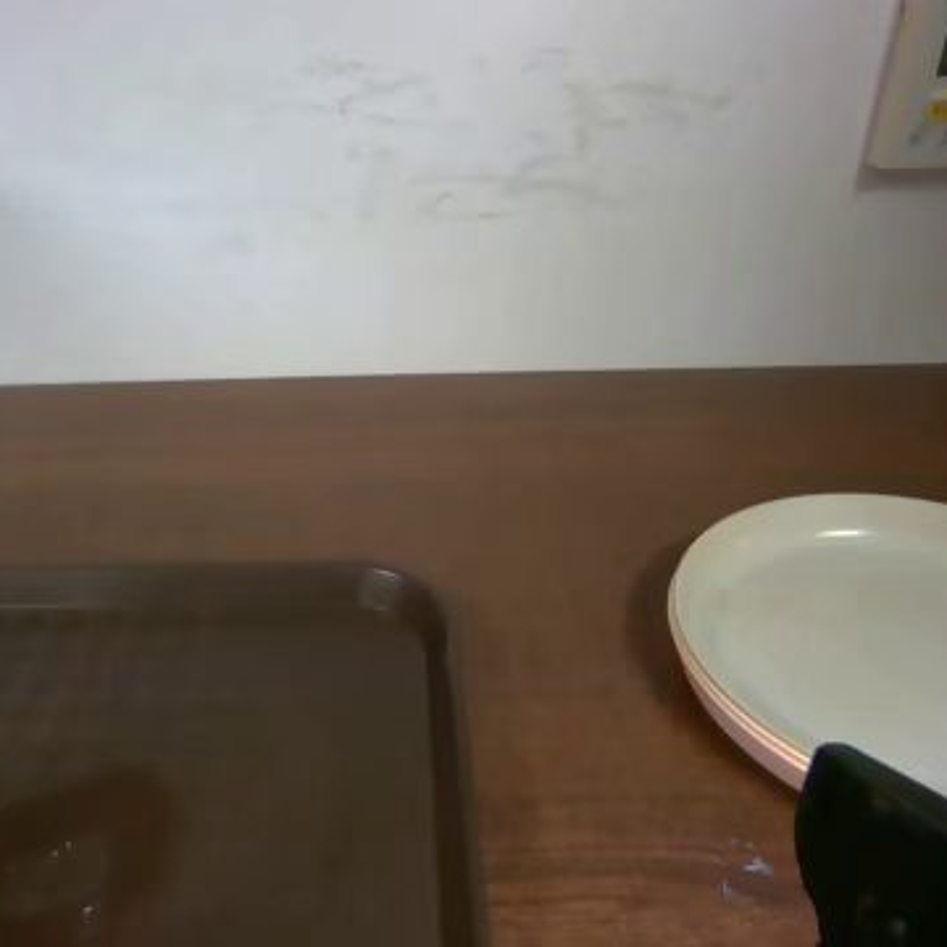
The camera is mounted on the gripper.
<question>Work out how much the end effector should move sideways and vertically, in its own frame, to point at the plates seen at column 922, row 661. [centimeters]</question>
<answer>Right 21.2 cm / down 13.9 cm</answer>
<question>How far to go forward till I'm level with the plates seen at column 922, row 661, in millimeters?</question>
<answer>About 206 mm</answer>
